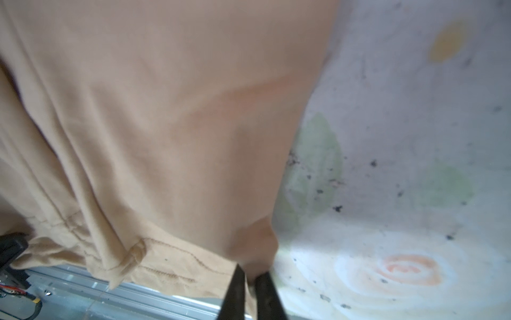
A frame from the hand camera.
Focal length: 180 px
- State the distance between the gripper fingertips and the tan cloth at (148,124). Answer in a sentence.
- The distance separating the tan cloth at (148,124) from the fingertips is 8.1 centimetres.
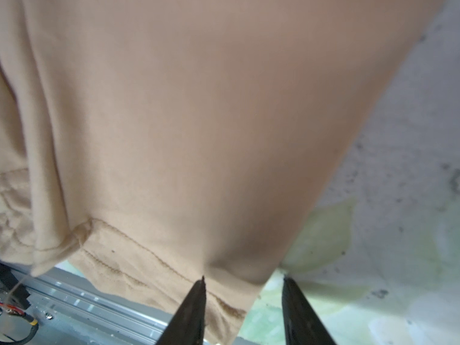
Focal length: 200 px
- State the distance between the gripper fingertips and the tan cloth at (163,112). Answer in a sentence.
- The distance separating the tan cloth at (163,112) from the fingertips is 7.9 centimetres.
